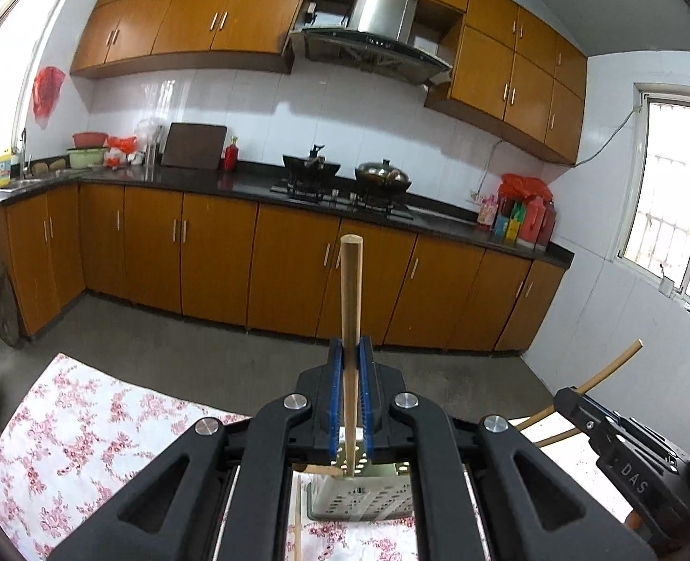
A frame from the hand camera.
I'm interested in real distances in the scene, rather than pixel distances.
**Question:** Give an estimate of the distance between the spot at (483, 77) and the spot at (563, 119).
**Answer:** 0.70 m

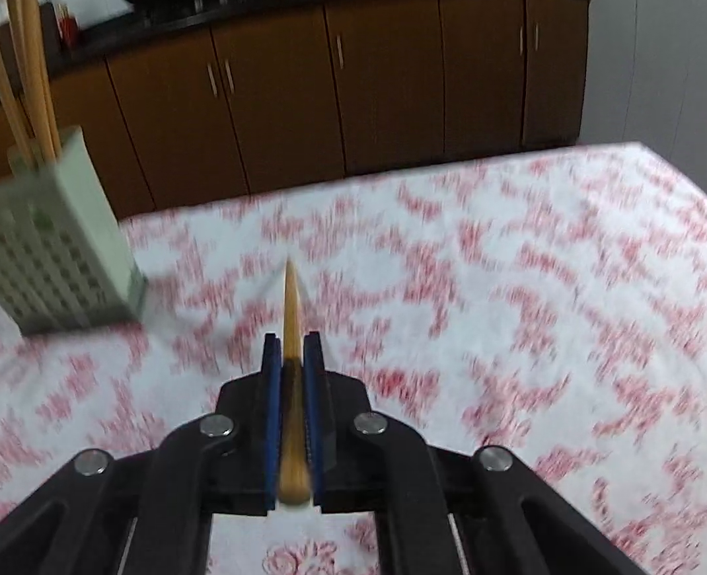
**Question:** Give an estimate of the distance between the spot at (298, 34) and the spot at (264, 52).
**Answer:** 0.13 m

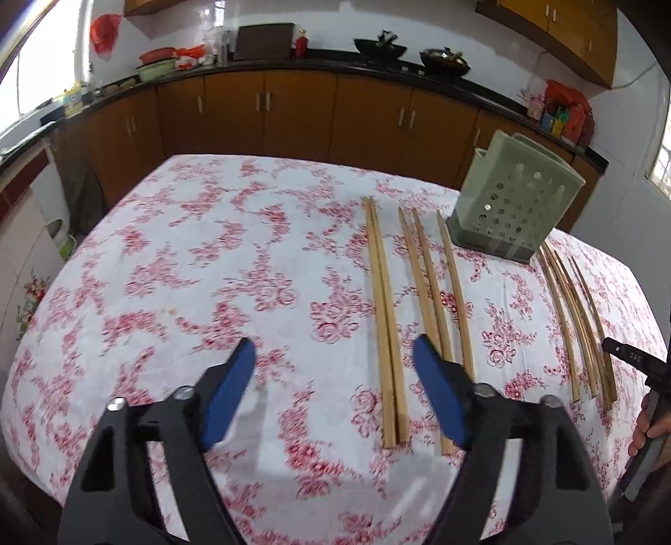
**Question:** Give an estimate of the distance between the spot at (120, 232) and the spot at (331, 131).
**Answer:** 1.24 m

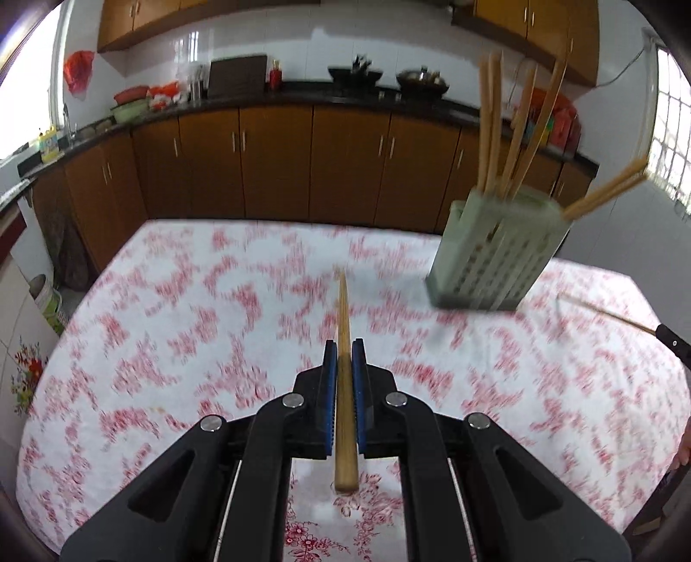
**Question:** Give an estimate of the distance between the spot at (550, 242) and the spot at (371, 126).
**Answer:** 1.16 m

